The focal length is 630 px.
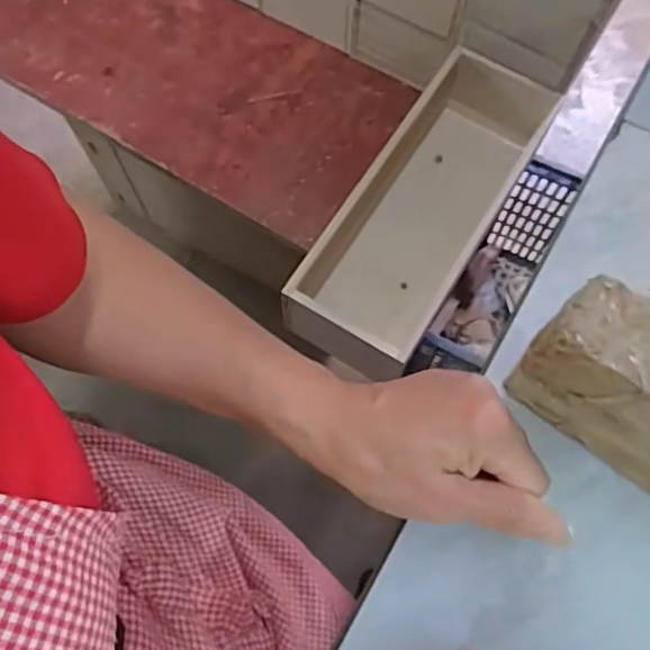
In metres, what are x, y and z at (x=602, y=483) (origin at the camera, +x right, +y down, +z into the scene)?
(0.158, 0.090, 0.359)

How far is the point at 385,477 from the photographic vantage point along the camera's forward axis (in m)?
0.293

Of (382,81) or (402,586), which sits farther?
(382,81)

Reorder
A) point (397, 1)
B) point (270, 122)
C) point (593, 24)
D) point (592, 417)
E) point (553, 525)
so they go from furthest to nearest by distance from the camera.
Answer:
point (270, 122)
point (397, 1)
point (593, 24)
point (592, 417)
point (553, 525)

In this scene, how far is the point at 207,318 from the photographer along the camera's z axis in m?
0.320

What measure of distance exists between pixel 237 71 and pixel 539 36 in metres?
0.360

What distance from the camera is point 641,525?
13.75 inches

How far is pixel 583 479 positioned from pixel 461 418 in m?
0.121

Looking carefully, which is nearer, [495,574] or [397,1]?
[495,574]

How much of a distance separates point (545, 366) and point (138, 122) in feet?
1.956

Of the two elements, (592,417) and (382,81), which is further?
(382,81)

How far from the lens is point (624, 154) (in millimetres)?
442

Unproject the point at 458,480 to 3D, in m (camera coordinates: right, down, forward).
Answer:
(0.062, 0.072, 0.293)

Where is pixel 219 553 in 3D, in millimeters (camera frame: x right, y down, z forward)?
(-64, 139, 383)

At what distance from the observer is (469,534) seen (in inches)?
13.79

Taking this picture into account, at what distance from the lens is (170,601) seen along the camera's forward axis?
1.110 feet

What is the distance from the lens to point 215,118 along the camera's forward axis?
2.415 feet

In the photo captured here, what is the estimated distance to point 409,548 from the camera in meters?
0.348

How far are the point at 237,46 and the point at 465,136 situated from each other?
301 mm

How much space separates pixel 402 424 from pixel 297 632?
0.681 feet

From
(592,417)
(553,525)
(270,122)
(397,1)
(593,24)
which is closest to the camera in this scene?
(553,525)

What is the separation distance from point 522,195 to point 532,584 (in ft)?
2.571

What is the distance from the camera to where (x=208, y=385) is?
31.1 centimetres
